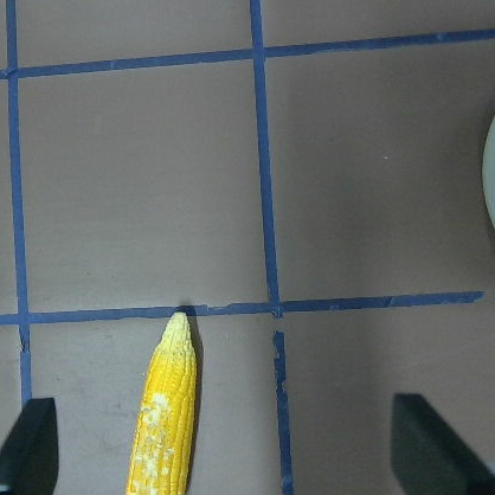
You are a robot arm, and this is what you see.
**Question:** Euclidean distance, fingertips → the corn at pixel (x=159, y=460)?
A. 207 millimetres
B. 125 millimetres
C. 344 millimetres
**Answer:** C

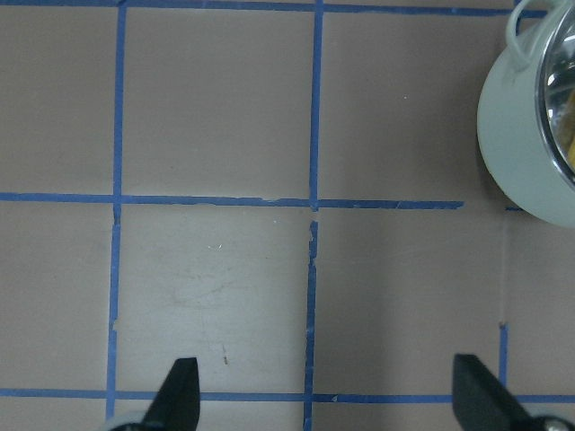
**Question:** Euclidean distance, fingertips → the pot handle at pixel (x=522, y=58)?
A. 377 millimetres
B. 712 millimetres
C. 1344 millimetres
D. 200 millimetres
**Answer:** A

